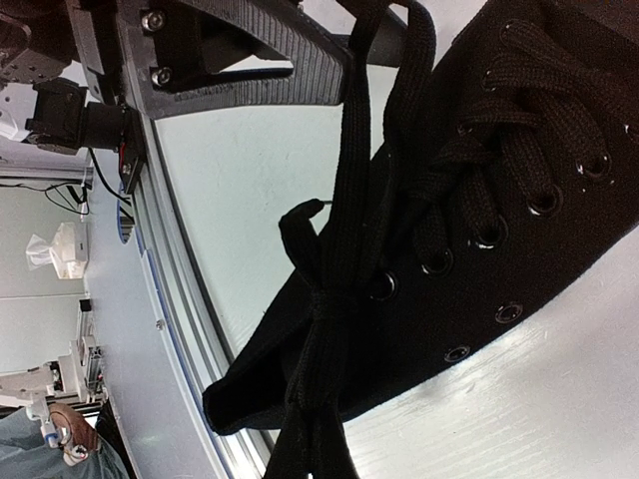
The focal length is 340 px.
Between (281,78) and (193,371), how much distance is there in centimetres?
26.5

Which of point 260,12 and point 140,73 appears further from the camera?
point 140,73

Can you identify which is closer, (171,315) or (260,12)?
(260,12)

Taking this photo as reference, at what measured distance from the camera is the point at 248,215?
0.233 metres

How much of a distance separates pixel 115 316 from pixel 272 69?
527 mm

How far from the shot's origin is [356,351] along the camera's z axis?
9.9 cm

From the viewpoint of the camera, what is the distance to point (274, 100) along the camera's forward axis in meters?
0.093

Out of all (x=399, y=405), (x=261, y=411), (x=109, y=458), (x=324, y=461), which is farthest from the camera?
(x=109, y=458)

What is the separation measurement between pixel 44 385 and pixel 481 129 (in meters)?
1.121

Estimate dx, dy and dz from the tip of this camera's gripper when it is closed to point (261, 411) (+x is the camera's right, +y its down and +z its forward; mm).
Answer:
(-22, 15, 26)

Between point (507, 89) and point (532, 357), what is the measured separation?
96 millimetres

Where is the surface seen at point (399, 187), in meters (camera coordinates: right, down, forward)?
(0.023, -0.014, 0.088)

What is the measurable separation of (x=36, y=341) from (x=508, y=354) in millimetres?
2032

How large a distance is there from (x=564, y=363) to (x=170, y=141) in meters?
0.376

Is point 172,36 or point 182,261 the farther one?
point 182,261

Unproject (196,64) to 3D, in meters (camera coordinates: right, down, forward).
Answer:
(-0.040, -0.061, 0.105)

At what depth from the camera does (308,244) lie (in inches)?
3.68

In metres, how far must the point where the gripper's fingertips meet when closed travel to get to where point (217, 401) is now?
0.055

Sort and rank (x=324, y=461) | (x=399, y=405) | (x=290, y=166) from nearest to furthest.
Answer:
1. (x=324, y=461)
2. (x=399, y=405)
3. (x=290, y=166)

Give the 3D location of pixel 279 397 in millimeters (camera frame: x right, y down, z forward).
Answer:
(-13, 62, 125)

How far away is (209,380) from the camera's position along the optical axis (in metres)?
0.256

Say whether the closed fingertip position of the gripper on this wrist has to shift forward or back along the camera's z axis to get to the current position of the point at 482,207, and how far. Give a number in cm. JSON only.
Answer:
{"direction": "back", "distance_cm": 1.7}

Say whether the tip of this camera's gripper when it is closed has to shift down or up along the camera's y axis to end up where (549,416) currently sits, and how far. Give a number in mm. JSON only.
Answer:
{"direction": "down", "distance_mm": 18}

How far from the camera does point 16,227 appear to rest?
120.7 centimetres

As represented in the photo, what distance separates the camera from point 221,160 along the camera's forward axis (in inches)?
10.20

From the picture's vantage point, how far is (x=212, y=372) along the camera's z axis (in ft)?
0.833

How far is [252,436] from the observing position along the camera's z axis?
0.222m
